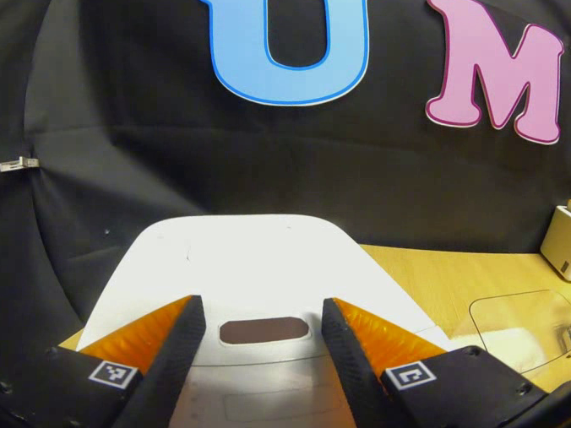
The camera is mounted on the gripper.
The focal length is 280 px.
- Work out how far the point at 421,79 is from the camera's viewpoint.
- The point at 421,79 lies at roughly 0.381 meters from the camera.
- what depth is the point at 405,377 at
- In this image, the depth of the point at 405,377 is roughly 0.070 meters.
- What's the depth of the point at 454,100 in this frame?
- The point at 454,100 has a depth from the camera of 0.383 meters.
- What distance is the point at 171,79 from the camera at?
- The point at 171,79 sits 0.471 meters from the camera.
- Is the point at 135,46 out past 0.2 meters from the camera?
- Yes
